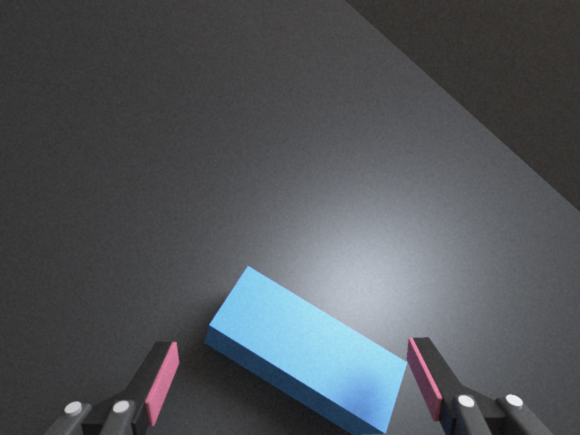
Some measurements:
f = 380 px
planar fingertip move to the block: 0.7 centimeters to the right; 1.0 centimeters down
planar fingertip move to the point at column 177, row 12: 9.5 centimeters to the left; 16.3 centimeters up
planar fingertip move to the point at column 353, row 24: 6.4 centimeters to the right; 16.2 centimeters up
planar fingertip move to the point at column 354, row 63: 5.9 centimeters to the right; 12.3 centimeters up
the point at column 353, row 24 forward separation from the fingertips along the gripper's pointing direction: 28.8 centimeters
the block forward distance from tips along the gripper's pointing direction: 1.0 centimeters
